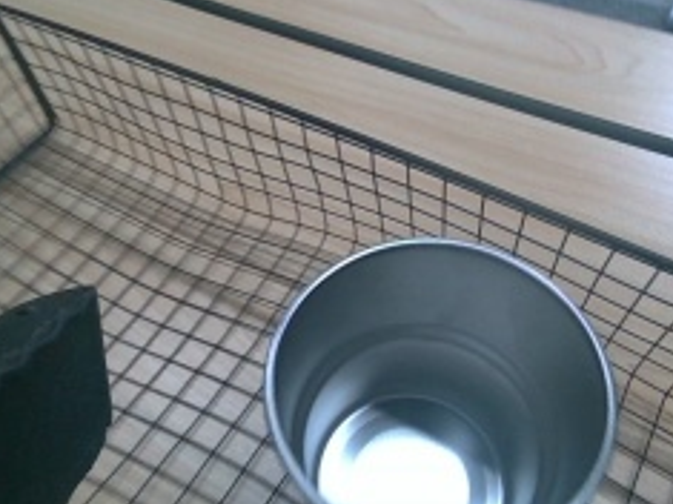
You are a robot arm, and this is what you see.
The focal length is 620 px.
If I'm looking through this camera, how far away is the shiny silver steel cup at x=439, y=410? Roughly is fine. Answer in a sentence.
The shiny silver steel cup at x=439, y=410 sits 8 in from the camera.
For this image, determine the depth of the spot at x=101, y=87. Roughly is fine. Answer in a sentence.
The spot at x=101, y=87 appears at a camera distance of 14 in.
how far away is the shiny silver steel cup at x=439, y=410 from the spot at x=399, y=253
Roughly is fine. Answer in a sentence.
The distance separating the spot at x=399, y=253 and the shiny silver steel cup at x=439, y=410 is roughly 3 in.
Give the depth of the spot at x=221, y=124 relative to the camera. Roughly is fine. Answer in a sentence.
The estimated depth of the spot at x=221, y=124 from the camera is 13 in.
